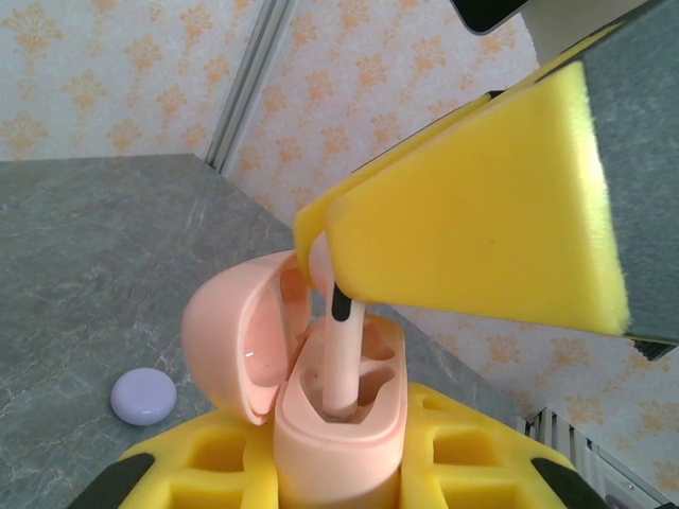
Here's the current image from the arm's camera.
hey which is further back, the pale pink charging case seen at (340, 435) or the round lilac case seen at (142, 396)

the round lilac case

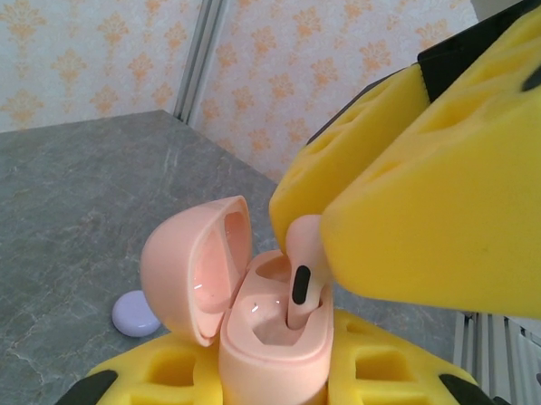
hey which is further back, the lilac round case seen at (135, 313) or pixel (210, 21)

pixel (210, 21)

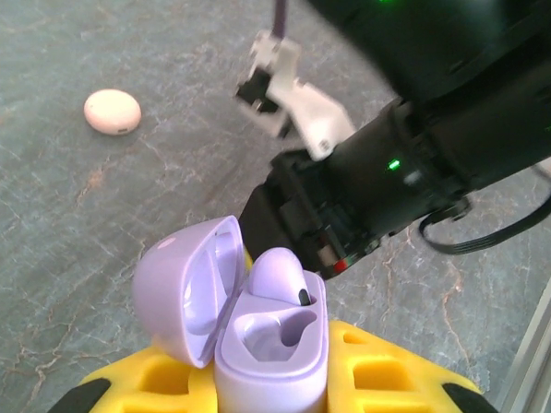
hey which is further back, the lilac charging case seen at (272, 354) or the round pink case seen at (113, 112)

the round pink case

